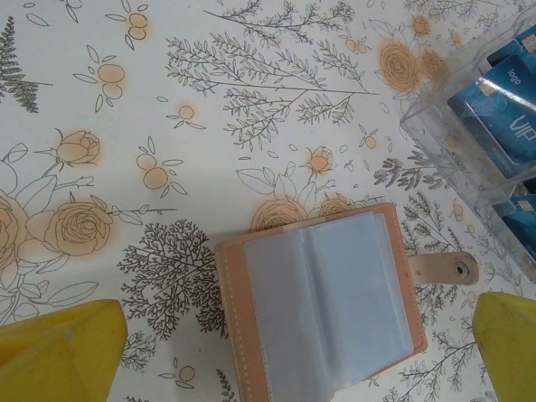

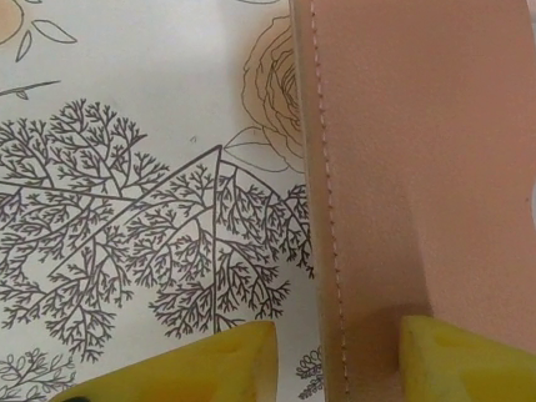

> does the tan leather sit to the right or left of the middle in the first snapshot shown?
Right.
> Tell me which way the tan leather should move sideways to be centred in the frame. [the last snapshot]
Left.
